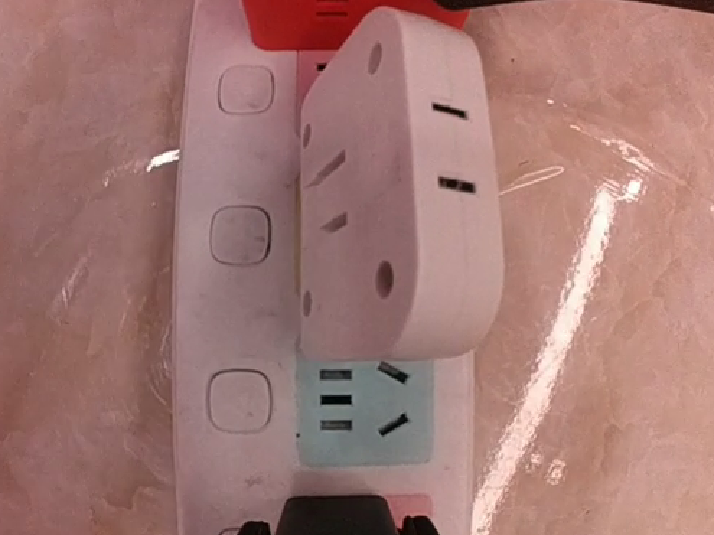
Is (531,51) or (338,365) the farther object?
(531,51)

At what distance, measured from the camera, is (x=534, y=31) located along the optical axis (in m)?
0.17

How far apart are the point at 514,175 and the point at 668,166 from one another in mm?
69

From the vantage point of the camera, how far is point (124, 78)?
0.17 m

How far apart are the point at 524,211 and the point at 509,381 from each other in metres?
0.06

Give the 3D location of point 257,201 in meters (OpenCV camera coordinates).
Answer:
(-0.026, -0.017, 0.130)

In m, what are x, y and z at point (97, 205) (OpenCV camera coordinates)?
(-0.090, -0.022, 0.161)

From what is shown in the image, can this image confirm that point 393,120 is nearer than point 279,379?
Yes

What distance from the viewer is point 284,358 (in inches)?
4.80

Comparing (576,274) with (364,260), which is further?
(576,274)

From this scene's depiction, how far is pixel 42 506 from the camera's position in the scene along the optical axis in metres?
0.15

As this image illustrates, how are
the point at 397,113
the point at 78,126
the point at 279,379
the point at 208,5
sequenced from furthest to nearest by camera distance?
the point at 78,126 > the point at 208,5 > the point at 279,379 > the point at 397,113

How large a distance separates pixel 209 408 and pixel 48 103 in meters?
0.14

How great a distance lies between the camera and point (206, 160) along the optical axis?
0.434ft

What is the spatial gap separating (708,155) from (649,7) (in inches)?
2.75

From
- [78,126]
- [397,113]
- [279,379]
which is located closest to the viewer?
[397,113]

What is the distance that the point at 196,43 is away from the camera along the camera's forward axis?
14.1 centimetres

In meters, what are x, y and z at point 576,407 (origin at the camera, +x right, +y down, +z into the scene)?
(0.076, 0.047, 0.160)

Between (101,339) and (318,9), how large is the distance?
4.89 inches

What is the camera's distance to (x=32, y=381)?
15.3cm

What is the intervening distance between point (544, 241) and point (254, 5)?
11.7cm

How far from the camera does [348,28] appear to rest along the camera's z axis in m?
0.12

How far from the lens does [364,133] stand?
0.10 m
